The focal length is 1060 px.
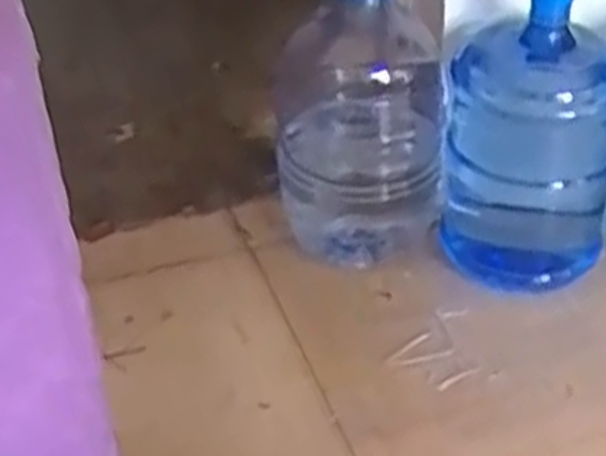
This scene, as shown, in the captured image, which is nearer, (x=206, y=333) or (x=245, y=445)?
(x=245, y=445)

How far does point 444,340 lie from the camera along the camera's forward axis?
1.421m

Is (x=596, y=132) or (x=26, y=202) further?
(x=596, y=132)

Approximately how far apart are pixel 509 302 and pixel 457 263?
0.319ft

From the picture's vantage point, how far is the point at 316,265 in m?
1.545

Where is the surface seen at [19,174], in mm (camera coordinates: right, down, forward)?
(-131, -24, 506)

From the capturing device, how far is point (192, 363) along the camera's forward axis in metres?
1.383

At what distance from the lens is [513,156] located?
1.419 m

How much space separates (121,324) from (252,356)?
0.173 meters

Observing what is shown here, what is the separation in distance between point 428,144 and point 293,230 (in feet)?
0.790

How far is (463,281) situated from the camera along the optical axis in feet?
4.899

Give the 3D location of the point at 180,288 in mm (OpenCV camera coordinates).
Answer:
(-166, 83, 1468)

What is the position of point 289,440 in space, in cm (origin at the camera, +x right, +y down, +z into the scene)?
(-1.6, 25.7, 128.4)

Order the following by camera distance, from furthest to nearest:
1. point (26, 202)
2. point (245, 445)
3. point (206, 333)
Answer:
point (206, 333) → point (245, 445) → point (26, 202)

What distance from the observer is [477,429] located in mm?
1309

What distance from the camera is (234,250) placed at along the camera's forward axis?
1.552 m

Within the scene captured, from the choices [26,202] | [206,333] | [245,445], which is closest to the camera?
[26,202]

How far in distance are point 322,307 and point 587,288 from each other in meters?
0.377

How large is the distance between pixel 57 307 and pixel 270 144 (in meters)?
1.228

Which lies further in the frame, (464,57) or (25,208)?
(464,57)

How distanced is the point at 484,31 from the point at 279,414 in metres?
0.570

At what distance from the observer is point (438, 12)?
164.8 centimetres

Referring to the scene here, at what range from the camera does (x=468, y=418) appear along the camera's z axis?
1321mm
